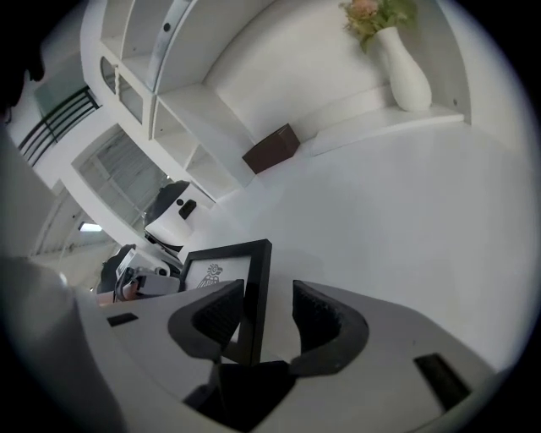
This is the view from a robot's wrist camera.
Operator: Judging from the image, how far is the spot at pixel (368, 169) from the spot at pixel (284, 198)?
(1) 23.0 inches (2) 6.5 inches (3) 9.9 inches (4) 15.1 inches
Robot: 2
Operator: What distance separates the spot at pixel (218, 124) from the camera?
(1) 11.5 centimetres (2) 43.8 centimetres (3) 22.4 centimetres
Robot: 2
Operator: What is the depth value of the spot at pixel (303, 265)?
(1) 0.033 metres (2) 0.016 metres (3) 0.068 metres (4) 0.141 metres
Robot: 4
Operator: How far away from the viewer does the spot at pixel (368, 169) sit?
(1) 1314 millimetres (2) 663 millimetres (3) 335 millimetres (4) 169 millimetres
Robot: 4
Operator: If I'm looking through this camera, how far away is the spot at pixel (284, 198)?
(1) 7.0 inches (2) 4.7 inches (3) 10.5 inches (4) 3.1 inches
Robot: 3
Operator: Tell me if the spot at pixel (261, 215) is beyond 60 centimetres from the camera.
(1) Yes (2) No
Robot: 2
